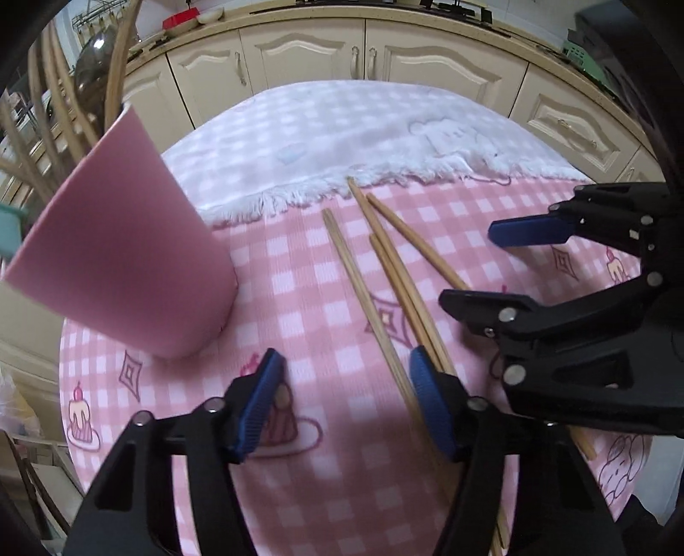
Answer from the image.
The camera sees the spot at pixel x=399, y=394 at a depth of 4.6 in.
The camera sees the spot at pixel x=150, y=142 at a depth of 2.6 in.
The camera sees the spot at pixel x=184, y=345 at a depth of 4.5 in.
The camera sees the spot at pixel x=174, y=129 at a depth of 32.1 in.
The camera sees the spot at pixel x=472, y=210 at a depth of 6.4 in.
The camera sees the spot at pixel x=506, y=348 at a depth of 3.0 in.
